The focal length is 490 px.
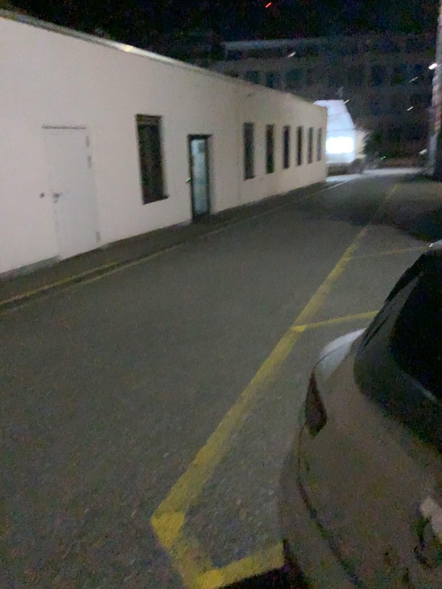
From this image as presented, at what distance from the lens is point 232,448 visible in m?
2.74

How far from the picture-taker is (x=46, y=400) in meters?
3.36

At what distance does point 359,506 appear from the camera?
990 millimetres

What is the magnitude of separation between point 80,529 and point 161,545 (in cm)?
39

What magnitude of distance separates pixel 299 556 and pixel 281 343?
319 cm

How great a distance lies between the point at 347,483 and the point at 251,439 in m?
1.82

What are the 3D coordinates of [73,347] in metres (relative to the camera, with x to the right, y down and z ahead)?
(-1.30, 0.53, 4.37)

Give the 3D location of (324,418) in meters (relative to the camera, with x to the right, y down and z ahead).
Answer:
(0.25, 0.32, 1.19)

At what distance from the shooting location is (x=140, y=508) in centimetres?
227

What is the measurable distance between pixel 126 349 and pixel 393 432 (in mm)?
3513

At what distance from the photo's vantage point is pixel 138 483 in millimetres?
2451

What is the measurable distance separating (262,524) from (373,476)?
135 centimetres

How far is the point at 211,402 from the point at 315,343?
135cm

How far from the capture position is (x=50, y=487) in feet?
8.01

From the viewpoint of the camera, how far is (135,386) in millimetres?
3535

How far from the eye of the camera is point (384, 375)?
1.13m

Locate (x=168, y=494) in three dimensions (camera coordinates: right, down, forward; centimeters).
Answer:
(-25, 99, 236)

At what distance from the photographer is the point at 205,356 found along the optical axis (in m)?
4.09
